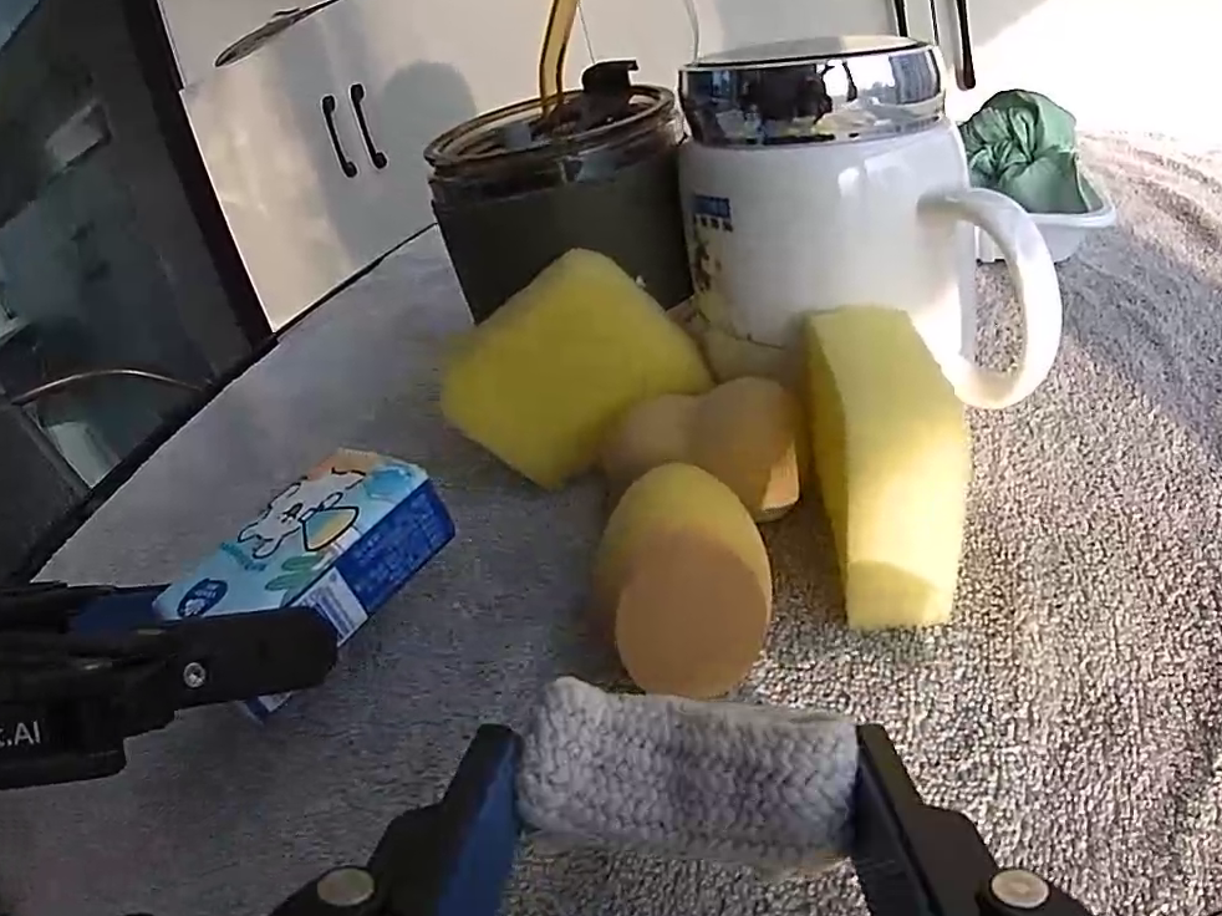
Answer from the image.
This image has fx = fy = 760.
(1) Looking at the small knitted white cloth at 637,772, how wide is it in metres?
Solution: 0.023 metres
(2) Compute the norm of the vector from the small knitted white cloth at 637,772 to the green cloth at 1018,137. In metres, please.
Solution: 0.377 metres
(3) For the blue tissue pack at 361,519 and the small knitted white cloth at 637,772, whose distance to the camera is larger?
Solution: The blue tissue pack
(4) The green cloth at 1018,137 — depth in metres?
Solution: 0.327 metres
